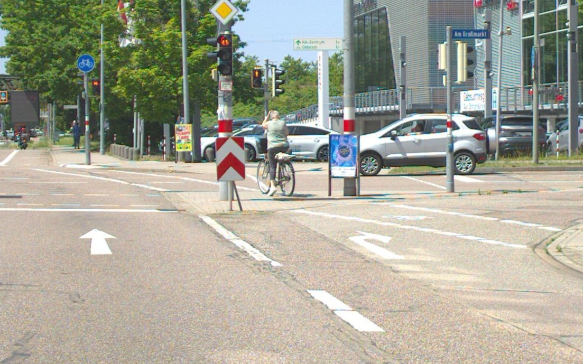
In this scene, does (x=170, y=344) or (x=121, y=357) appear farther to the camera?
(x=170, y=344)

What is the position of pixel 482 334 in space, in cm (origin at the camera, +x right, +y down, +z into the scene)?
(143, 114, 1355)

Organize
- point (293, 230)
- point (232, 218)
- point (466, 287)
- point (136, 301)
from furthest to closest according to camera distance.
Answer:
1. point (232, 218)
2. point (293, 230)
3. point (466, 287)
4. point (136, 301)

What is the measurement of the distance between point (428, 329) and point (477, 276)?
552 centimetres

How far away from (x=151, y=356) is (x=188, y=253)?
9172mm

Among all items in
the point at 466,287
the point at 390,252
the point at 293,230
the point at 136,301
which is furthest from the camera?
the point at 293,230

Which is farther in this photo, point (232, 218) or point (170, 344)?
point (232, 218)

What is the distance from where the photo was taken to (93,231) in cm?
2511

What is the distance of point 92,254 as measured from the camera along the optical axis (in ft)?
68.4

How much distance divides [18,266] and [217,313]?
5002 millimetres

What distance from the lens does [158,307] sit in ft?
49.6

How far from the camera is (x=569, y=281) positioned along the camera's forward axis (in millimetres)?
19134

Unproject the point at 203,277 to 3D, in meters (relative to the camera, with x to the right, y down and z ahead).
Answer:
(-0.88, 0.95, 18.17)

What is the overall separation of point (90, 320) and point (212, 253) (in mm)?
7157

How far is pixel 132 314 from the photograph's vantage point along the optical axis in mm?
14632

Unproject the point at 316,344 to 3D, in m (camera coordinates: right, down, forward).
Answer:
(0.18, 1.14, 12.83)

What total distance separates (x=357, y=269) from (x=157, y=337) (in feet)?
21.8

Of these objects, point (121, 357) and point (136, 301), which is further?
point (136, 301)

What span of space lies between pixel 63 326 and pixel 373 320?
7.97 feet

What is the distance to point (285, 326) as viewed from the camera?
13.9 meters

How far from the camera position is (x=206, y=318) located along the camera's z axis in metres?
14.3

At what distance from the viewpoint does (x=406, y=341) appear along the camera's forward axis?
1299 centimetres

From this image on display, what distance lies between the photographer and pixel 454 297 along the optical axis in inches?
648
